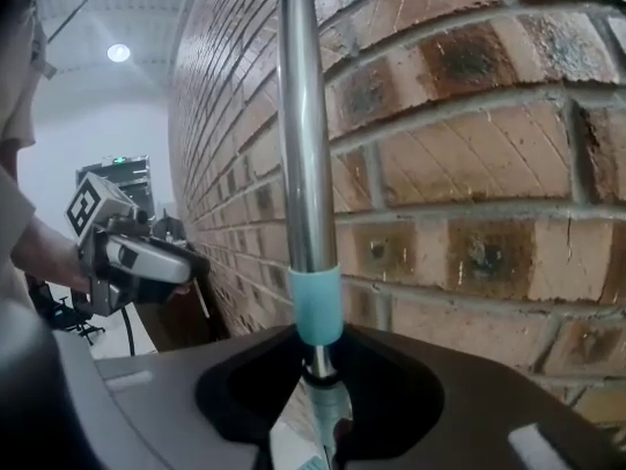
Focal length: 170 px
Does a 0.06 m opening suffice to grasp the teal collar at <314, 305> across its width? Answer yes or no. yes
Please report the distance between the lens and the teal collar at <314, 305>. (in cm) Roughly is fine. 8
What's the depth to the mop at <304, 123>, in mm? 67
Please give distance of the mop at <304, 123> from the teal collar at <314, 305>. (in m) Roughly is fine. 0.08
